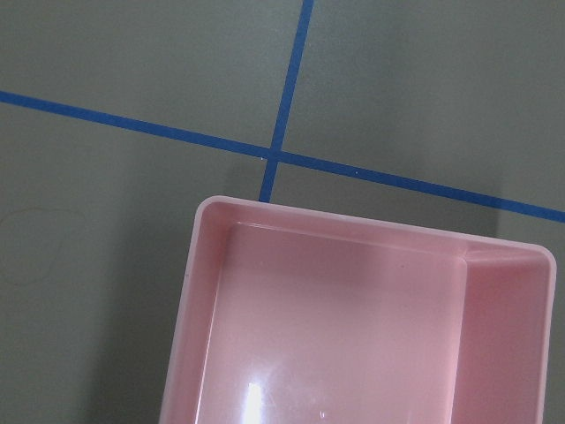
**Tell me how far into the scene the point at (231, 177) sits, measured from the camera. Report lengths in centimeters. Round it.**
Approximately 38 centimeters.

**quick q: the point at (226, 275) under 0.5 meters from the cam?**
Yes

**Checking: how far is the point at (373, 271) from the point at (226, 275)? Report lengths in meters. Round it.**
roughly 0.13 meters

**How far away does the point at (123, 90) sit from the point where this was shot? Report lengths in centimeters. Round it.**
It's roughly 38 centimeters from the lens.

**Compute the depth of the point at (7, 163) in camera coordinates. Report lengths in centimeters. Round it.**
The depth is 37 centimeters.

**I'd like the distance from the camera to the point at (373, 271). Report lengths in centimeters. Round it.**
The camera is 37 centimeters from the point at (373, 271).

